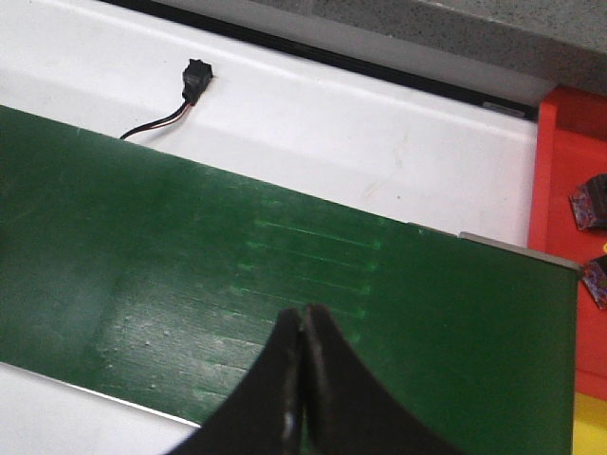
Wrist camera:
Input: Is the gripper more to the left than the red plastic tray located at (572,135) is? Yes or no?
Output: yes
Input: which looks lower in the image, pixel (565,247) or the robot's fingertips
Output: the robot's fingertips
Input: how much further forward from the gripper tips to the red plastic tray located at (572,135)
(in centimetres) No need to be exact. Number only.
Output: 31
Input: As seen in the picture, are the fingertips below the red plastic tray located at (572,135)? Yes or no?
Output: yes
